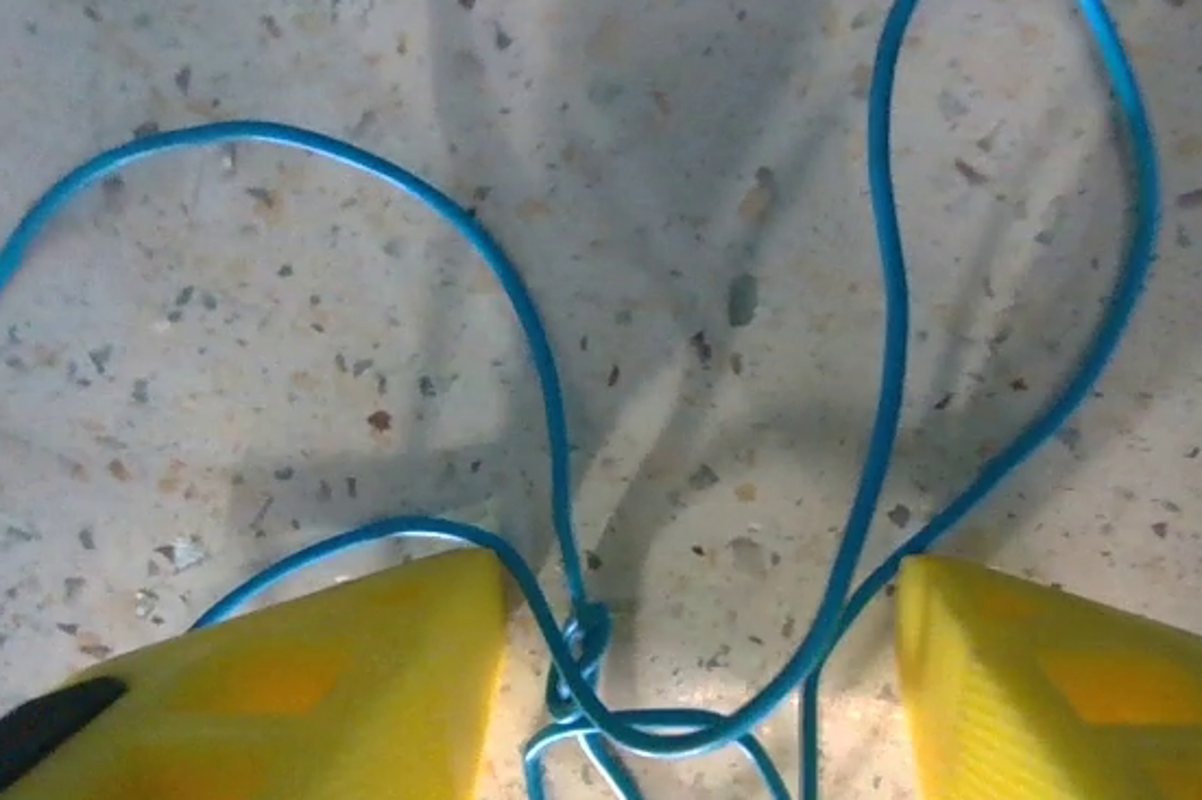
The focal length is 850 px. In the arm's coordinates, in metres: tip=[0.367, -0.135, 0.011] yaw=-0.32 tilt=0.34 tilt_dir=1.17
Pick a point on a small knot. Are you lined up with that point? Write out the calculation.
Small knot: at (581, 637)
Where the gripper would land: (696, 594)
Gap right in the image ≈ -0.012 m
Gap up in the image ≈ -0.004 m
Image right, in the arm's axes = (cos(yaw), sin(yaw)) = (cos(-0.32), sin(-0.32)) = (0.949, -0.315)
Image up, in the arm's axes = (-sin(yaw), cos(yaw)) = (0.315, 0.949)
Move = gap right * image right + gap up * image up = -0.012 * (0.949, -0.315) + (-0.004) * (0.315, 0.949) = (-0.013, 0.000) m
Target = tip + move = (0.367, -0.135) + (-0.013, 0.000) = (0.354, -0.135) m
Distance to move = sqrt((-0.013)^2 + 0.000^2) = 0.013 m
Lined up (within 0.02 m)? 0.013 < 0.02, so yes
